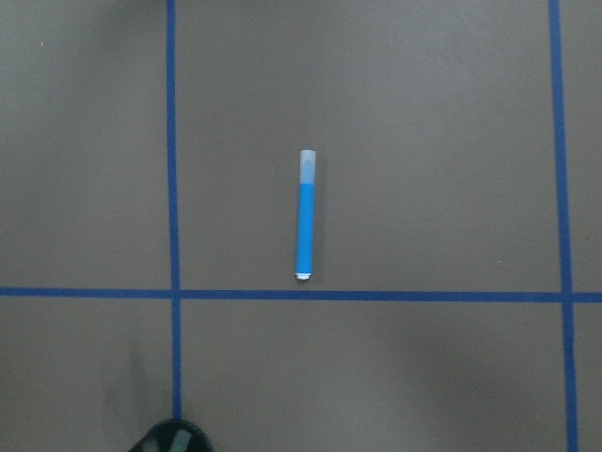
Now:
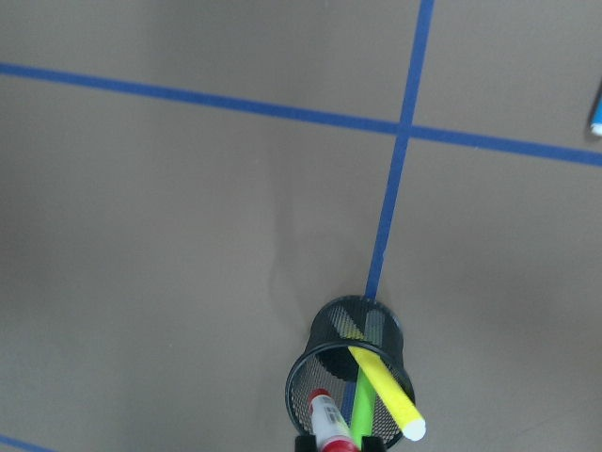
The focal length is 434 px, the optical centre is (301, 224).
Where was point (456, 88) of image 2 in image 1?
[205, 259]
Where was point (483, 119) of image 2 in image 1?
[227, 278]
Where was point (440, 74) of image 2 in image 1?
[192, 251]
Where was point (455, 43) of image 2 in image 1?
[198, 229]
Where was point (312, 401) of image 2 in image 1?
out of view
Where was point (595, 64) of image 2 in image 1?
[291, 231]
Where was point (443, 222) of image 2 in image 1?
[216, 359]
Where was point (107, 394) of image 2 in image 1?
out of view
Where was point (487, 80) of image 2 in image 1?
[224, 251]
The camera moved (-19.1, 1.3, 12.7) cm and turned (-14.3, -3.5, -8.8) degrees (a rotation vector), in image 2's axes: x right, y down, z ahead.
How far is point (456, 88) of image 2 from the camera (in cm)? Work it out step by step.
Match in image 1: (205, 259)
Lens distortion: small
Without the rotation = (205, 259) rotated by (14.3, 3.5, 8.8) degrees = (235, 137)
Shift in x = 235 − 456 = -221 px
Pixels from centre = 235 − 301 = -66 px
Depth = (focal length × move right − pixels from centre × move ahead) / shift = (434 × (-19.1) − (-66) × 12.7) / (-221) = (-8289.4 − (-838.2)) / (-221) = -7451.2 / (-221) = 33.7 cm
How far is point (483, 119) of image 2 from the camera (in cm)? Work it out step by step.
Match in image 1: (227, 278)
Lens distortion: small
Without the rotation = (227, 278) rotated by (14.3, 3.5, 8.8) degrees = (255, 160)
Shift in x = 255 − 483 = -228 px
Pixels from centre = 255 − 301 = -46 px
Depth = (focal length × move right − pixels from centre × move ahead) / shift = (434 × (-19.1) − (-46) × 12.7) / (-228) = (-8289.4 − (-584.2)) / (-228) = -7705.2 / (-228) = 33.8 cm
